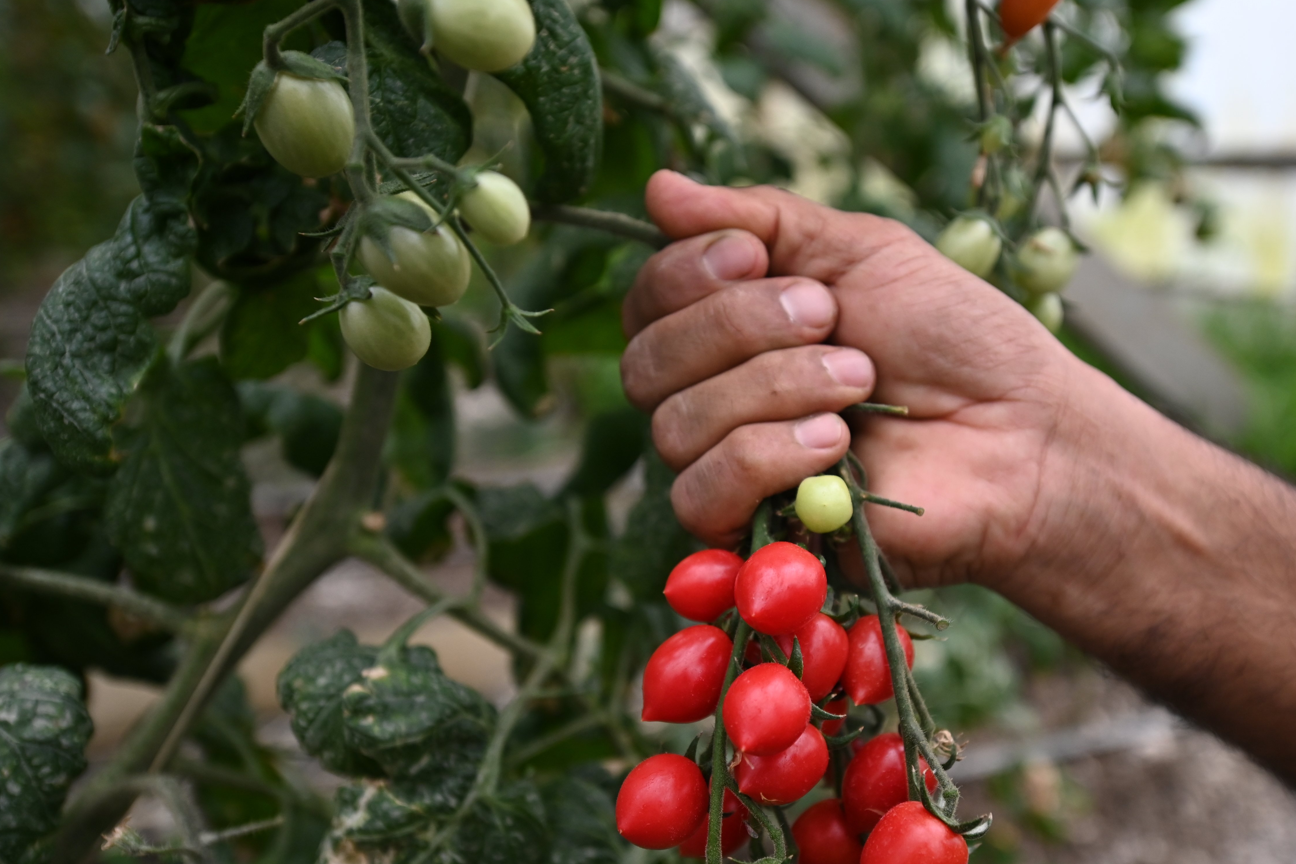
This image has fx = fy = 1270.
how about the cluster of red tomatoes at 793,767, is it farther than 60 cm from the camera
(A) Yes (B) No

B

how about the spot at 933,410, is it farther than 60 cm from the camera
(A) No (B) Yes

A

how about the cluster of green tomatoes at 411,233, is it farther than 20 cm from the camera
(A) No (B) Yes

B

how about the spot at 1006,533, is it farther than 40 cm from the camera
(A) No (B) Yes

B

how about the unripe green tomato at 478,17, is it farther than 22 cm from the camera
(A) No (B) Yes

B

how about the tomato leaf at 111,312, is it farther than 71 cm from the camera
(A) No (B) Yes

A

